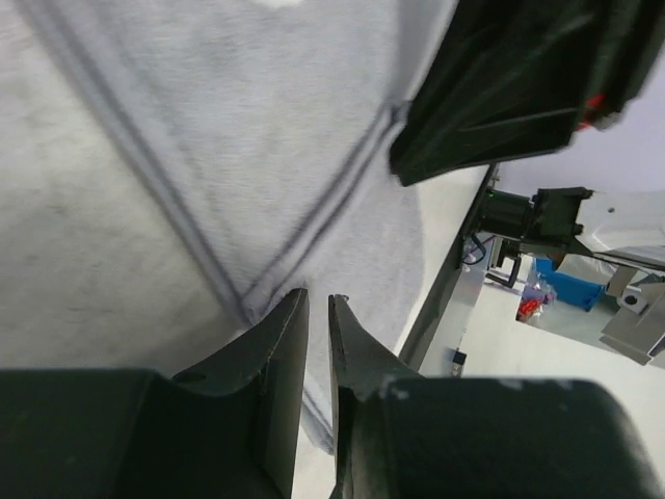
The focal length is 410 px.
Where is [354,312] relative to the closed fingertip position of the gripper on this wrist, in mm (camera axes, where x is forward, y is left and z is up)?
(86, -19, -16)

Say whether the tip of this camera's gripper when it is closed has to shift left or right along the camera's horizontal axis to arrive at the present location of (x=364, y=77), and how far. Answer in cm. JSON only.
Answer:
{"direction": "right", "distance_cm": 1.9}

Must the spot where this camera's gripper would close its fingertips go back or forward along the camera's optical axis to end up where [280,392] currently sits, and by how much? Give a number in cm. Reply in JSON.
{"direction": "back", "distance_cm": 6.1}

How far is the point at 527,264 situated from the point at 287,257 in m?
2.857

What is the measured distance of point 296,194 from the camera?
151mm

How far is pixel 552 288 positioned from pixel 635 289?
86.65 inches

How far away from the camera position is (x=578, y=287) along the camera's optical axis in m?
2.862

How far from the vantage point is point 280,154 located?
0.136m

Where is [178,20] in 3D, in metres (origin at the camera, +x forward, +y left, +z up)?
(0.089, 0.034, 0.052)

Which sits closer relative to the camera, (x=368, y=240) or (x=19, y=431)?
(x=19, y=431)

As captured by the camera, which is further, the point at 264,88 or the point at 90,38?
the point at 264,88

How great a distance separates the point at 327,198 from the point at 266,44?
0.224 feet

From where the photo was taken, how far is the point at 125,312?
0.098 meters

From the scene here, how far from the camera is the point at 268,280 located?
146 mm

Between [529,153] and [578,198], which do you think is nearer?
[529,153]

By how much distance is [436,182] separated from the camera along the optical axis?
339mm

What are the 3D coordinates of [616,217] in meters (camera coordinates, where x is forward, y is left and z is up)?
(0.455, -0.323, 0.041)

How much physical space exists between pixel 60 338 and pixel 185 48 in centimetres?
7.0

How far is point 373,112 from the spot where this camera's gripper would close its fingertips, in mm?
95

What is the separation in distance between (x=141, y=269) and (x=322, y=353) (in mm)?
127

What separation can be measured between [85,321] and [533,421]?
91 millimetres

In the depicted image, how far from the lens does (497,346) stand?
2.806 metres

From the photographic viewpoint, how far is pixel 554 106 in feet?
0.565

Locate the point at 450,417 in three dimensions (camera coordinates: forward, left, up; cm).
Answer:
(3.1, -0.9, -1.2)

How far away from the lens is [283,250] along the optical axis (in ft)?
0.500

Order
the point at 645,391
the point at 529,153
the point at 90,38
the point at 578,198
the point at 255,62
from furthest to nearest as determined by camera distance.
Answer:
the point at 645,391 → the point at 578,198 → the point at 529,153 → the point at 255,62 → the point at 90,38

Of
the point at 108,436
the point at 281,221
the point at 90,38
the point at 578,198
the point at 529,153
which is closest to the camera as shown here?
the point at 108,436
